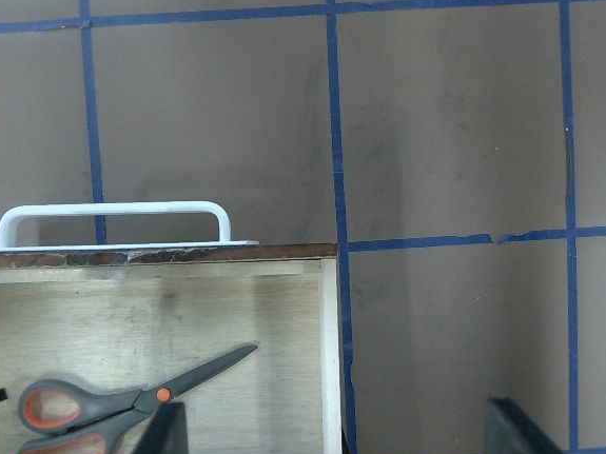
From this vantage point, how far off is the spot at pixel (303, 116)?

It's roughly 0.494 m from the lens.

Can you tell how far the spot at pixel (362, 268) is from the camera?

Around 0.506 m.

the depth at the spot at pixel (11, 178)?

0.487 m or so.

